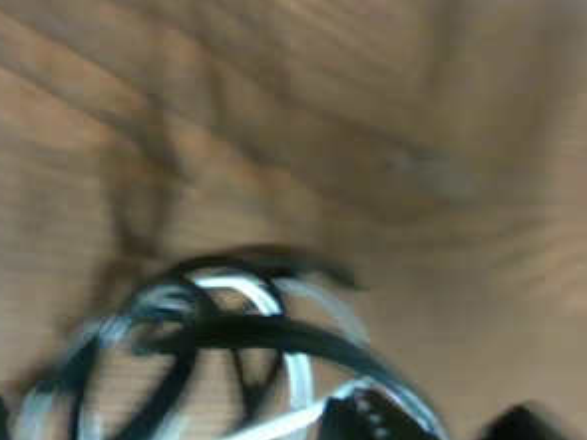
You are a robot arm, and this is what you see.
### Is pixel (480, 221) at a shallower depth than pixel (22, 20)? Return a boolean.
false

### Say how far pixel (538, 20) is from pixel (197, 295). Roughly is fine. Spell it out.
twenty-five centimetres

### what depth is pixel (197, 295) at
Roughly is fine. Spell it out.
twenty-five centimetres

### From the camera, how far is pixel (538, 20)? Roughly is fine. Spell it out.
thirty-seven centimetres

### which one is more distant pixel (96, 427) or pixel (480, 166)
pixel (480, 166)

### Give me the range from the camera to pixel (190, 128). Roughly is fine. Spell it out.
twenty-three centimetres

